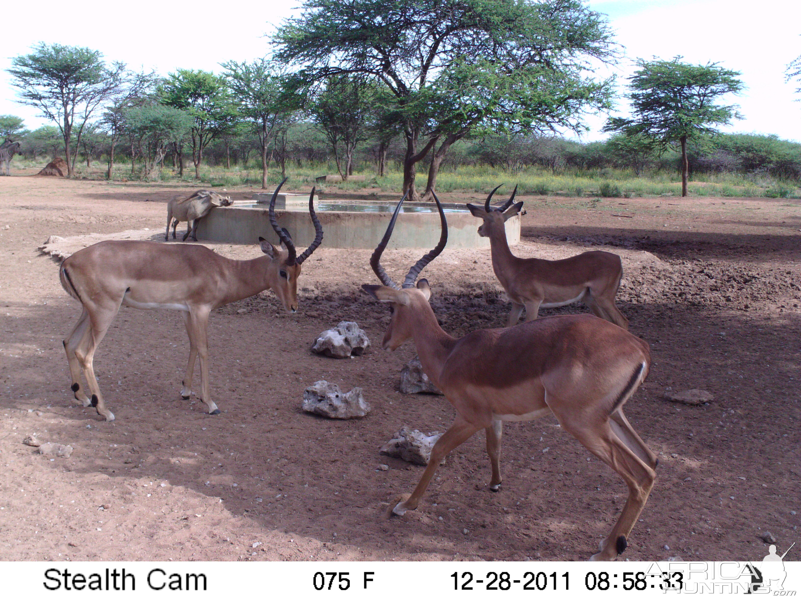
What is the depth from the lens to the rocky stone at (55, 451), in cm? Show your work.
Edges: (39, 447), (72, 452)
Actual size across the line of sight ≈ 21.2 cm
Size in the image = √((72 − 39)² + (452 − 447)²) = 33 px
Focal length ≈ 640 px
Distance = focal length × actual size ÷ size in the image = 640 × 21.2 ÷ 33 = 411.2 cm
